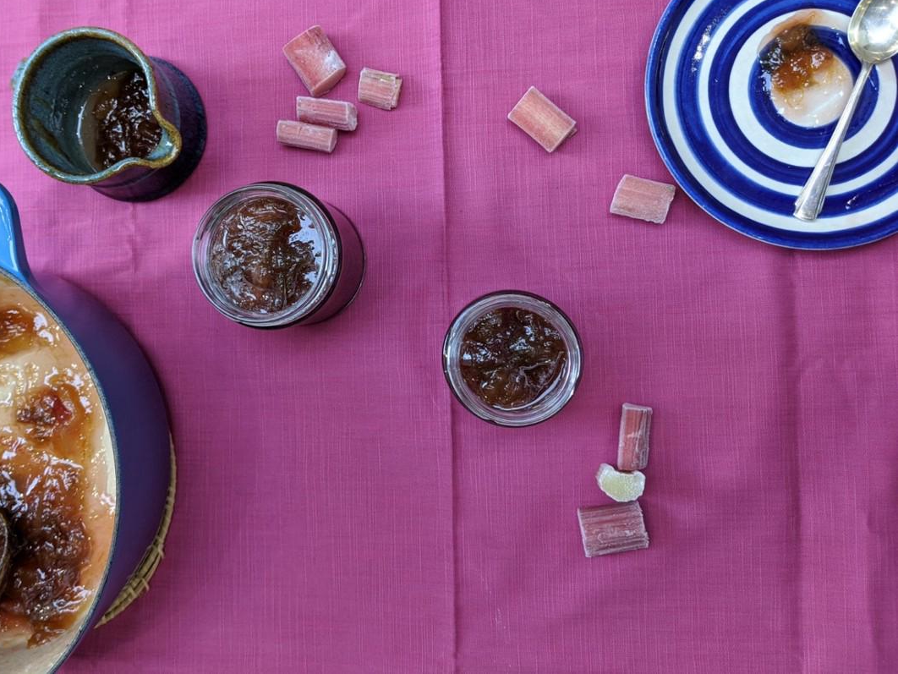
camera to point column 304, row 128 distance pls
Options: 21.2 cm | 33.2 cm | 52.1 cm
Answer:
52.1 cm
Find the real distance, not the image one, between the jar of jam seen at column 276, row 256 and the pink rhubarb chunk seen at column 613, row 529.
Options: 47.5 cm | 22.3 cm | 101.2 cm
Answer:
22.3 cm
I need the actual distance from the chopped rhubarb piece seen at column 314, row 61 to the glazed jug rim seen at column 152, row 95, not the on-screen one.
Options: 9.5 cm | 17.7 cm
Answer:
9.5 cm
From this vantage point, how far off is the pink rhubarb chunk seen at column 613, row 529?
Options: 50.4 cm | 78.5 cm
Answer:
50.4 cm
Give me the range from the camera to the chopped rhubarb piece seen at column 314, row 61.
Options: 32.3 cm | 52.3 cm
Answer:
52.3 cm
